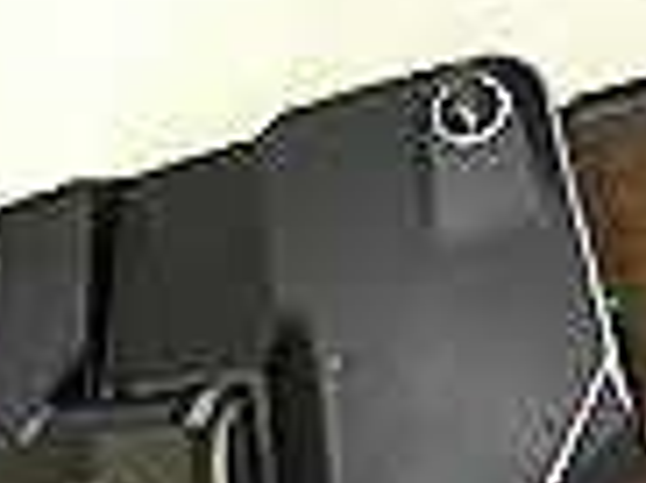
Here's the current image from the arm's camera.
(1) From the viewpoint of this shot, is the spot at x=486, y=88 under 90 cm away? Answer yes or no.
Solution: Yes
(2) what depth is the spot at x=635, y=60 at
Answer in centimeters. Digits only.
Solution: 69.7
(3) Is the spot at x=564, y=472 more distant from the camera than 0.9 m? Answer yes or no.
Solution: No
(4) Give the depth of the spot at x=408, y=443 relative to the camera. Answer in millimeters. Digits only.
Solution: 438
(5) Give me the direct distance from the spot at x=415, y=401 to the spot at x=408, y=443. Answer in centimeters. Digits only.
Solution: 2.9
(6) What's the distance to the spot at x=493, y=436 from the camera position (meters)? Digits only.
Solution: 0.423
